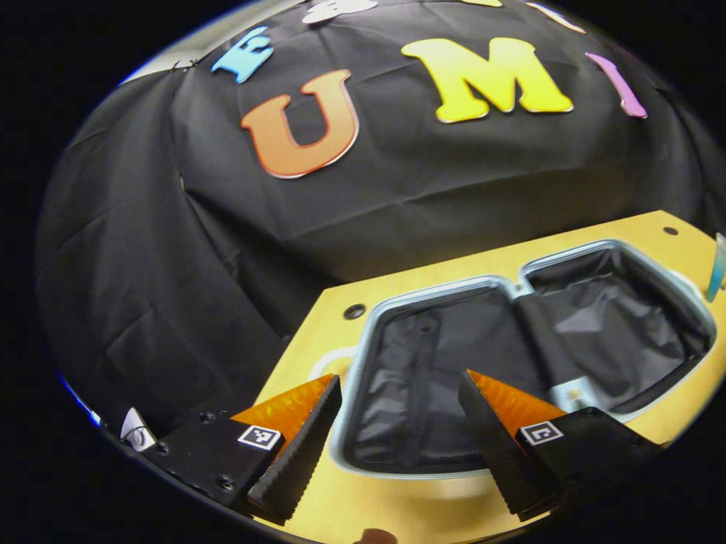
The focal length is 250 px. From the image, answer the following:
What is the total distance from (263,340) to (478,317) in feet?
2.151

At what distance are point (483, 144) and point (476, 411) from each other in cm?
52.4

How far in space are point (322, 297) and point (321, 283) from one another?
75 millimetres

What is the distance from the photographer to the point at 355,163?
1.591 ft

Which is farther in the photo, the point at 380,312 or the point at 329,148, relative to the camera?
the point at 329,148

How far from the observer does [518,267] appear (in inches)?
16.48

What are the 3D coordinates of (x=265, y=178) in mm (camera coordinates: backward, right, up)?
(-545, -260, 268)

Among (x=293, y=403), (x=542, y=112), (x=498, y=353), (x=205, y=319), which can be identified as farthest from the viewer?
(x=205, y=319)

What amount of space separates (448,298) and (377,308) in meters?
0.106

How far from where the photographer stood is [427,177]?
1.526 ft

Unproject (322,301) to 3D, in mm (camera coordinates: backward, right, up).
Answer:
(-594, -102, -83)

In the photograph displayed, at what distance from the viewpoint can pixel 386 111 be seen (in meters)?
0.409

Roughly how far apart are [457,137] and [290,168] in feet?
1.268

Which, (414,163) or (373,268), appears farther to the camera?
(373,268)

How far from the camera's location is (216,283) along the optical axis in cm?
62.1

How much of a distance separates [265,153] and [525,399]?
0.680m

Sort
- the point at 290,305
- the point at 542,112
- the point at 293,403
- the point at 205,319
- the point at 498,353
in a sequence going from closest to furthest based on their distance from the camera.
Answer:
the point at 293,403, the point at 498,353, the point at 542,112, the point at 205,319, the point at 290,305

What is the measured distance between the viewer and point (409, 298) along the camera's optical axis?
350 millimetres

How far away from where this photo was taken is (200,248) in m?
0.590

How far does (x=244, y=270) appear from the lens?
2.208 feet

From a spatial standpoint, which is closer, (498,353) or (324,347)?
(498,353)

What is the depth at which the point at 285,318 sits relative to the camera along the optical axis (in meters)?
0.757

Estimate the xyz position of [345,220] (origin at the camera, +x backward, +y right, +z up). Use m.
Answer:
(-0.555, -0.044, 0.137)
